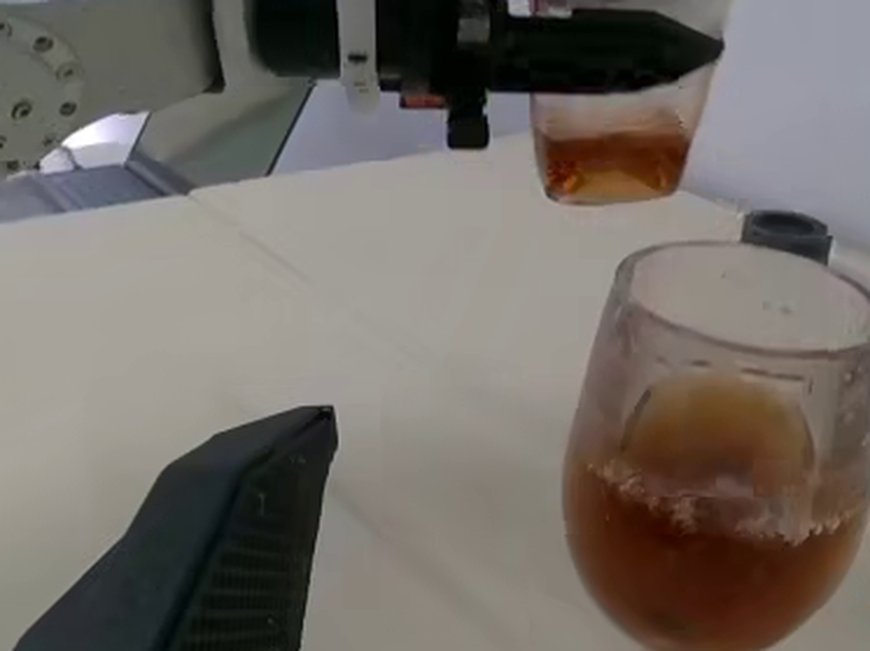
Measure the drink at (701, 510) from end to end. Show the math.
Real size ≈ 5.9 cm
Opposite edges: (619, 443), (818, 606)
Size in the image = √((818 - 619)² + (606 - 443)²) = 257 px
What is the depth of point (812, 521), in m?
0.192
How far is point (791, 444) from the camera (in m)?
0.185
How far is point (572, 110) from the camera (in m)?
0.284
